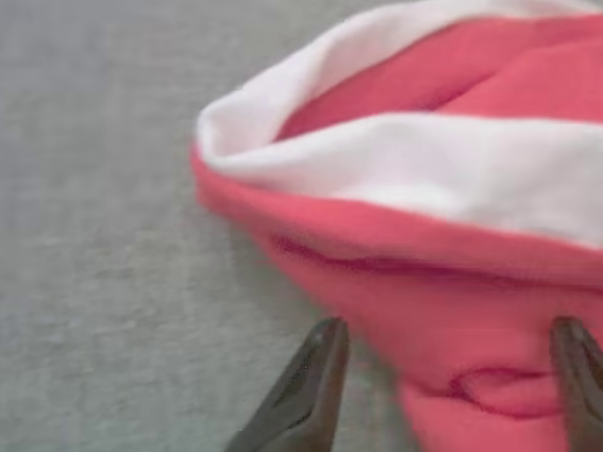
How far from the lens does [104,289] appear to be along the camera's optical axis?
131 mm

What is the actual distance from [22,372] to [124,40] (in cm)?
9.7

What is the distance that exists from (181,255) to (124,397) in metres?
0.035

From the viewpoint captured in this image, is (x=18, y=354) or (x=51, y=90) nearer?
(x=18, y=354)

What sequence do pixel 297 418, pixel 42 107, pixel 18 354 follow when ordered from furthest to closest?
pixel 42 107 → pixel 18 354 → pixel 297 418

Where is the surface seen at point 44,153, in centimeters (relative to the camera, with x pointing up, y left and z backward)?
(1.7, 6.0, -14.7)

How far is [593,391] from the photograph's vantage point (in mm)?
74

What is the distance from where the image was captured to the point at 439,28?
139 millimetres

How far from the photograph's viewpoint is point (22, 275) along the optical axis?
5.15 inches

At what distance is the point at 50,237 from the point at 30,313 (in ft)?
0.061

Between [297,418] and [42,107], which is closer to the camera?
[297,418]

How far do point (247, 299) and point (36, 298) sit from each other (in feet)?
0.142

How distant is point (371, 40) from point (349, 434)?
0.098m

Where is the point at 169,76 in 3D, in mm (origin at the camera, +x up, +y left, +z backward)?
(42, 35, -166)

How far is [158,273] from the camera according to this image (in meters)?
0.134

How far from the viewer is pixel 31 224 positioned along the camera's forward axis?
5.40 inches

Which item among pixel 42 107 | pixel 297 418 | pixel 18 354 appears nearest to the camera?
pixel 297 418

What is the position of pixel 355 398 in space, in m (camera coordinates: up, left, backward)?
(-0.042, -0.012, -0.124)

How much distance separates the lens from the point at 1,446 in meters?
0.113

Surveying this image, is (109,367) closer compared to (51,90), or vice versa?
(109,367)

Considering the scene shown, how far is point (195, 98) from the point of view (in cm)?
16.3

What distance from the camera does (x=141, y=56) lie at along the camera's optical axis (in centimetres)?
16.9

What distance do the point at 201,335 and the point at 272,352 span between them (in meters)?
0.016
